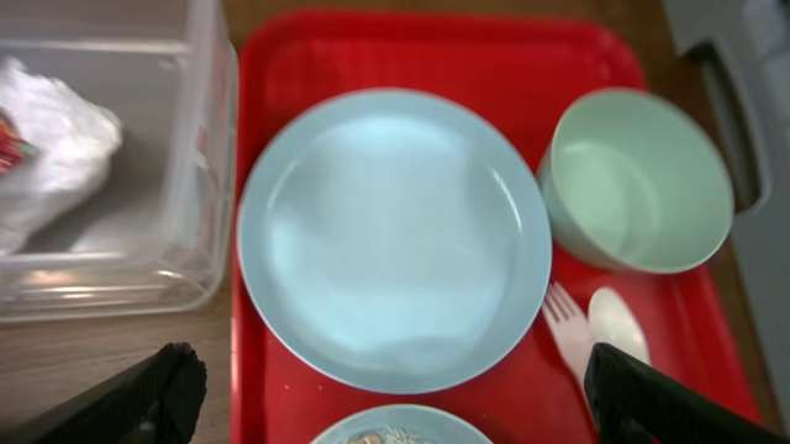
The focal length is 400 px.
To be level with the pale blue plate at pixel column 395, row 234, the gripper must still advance 15.4 centimetres.
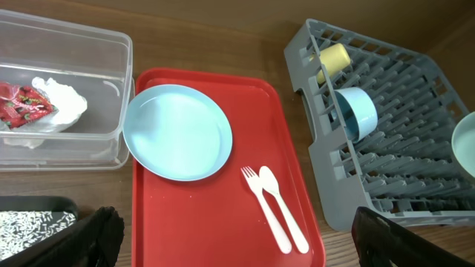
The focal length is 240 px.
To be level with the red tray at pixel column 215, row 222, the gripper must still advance 20.6 centimetres.
